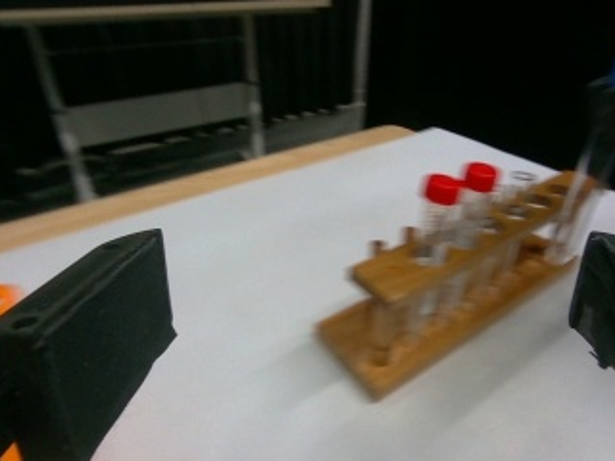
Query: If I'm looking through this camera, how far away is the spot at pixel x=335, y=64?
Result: 101.4 inches.
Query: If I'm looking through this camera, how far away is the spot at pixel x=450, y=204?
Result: 8.7 inches.
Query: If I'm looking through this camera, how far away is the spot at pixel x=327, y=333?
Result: 11.3 inches.
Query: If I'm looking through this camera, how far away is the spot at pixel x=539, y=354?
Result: 11.3 inches.
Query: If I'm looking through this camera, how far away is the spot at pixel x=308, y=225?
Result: 17.0 inches.
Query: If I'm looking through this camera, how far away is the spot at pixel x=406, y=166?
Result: 21.8 inches.
